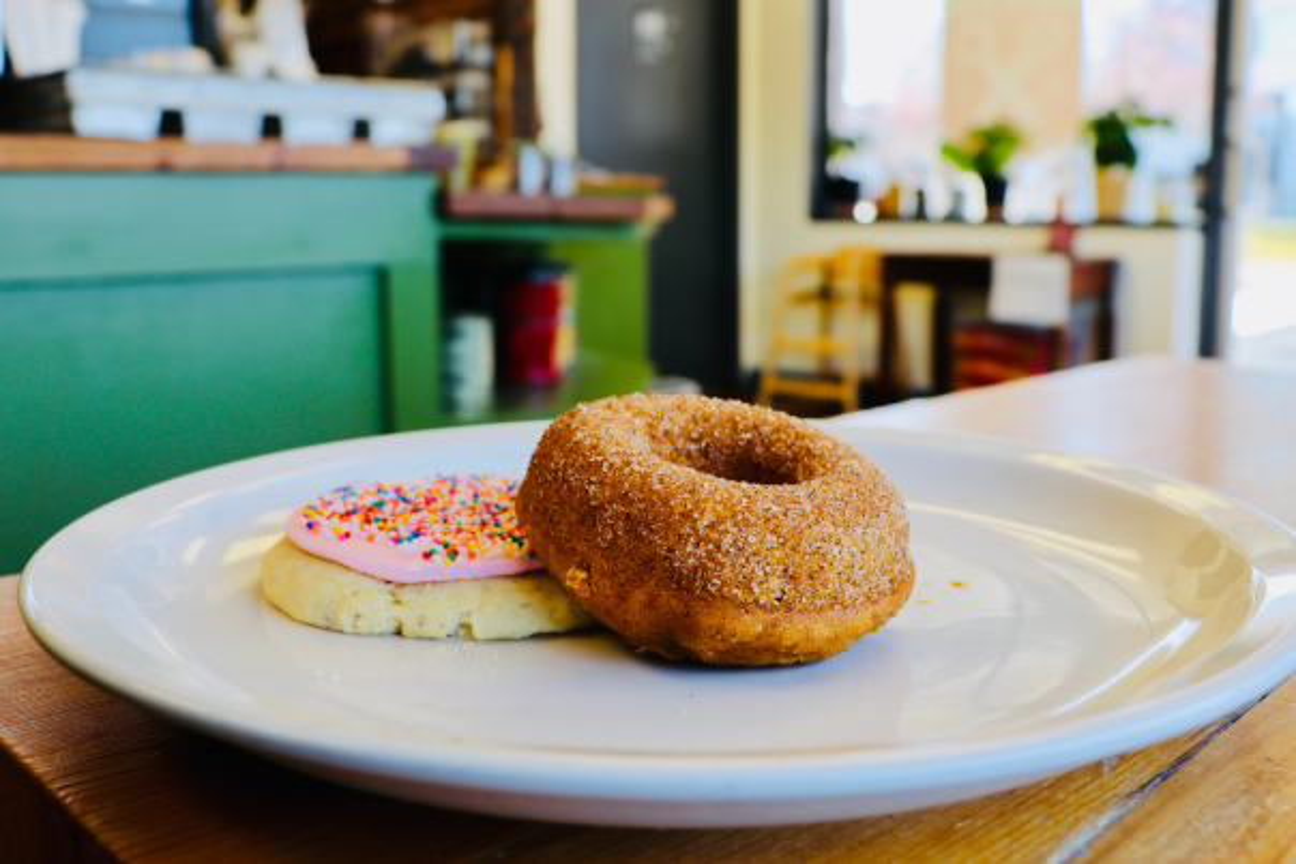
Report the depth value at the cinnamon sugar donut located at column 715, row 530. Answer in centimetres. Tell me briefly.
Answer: 36.5 centimetres or so.
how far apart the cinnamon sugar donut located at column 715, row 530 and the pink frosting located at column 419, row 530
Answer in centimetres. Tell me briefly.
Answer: Roughly 7.4 centimetres.
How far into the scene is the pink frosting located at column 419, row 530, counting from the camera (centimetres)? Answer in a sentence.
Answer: I'd say 38.8 centimetres.
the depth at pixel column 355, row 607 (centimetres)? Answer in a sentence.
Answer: The depth is 37.4 centimetres.
